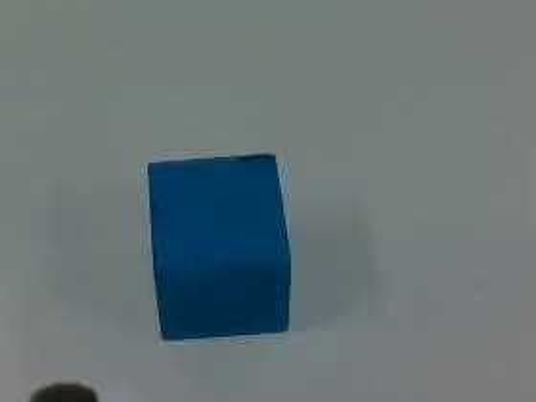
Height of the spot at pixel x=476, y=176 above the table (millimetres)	0
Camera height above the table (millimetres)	385
